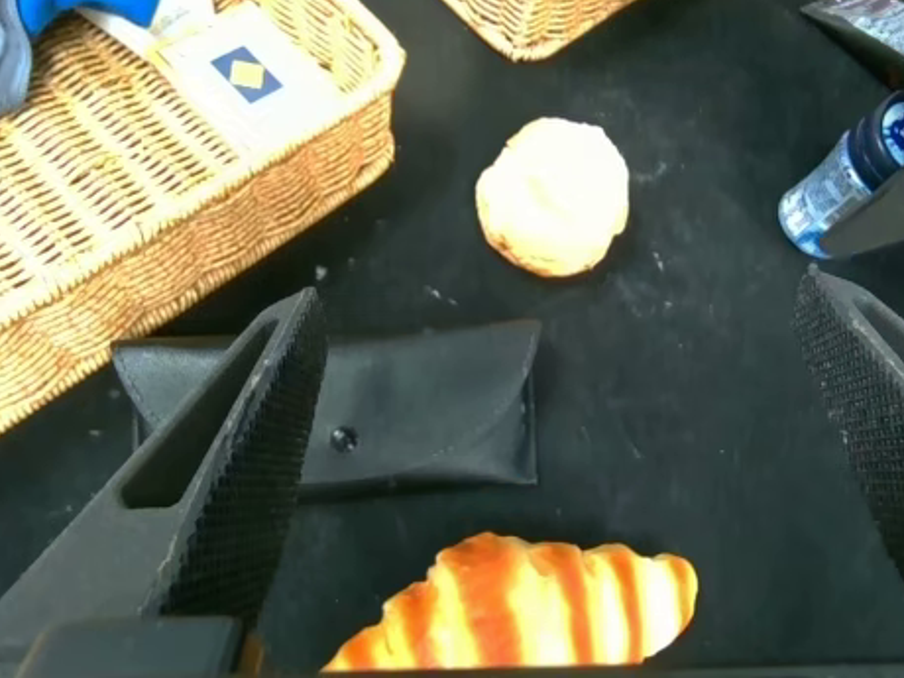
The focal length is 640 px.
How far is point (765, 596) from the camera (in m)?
0.285
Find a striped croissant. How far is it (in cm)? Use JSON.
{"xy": [517, 602], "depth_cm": 22.4}
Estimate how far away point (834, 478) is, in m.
0.315
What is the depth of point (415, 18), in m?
0.386
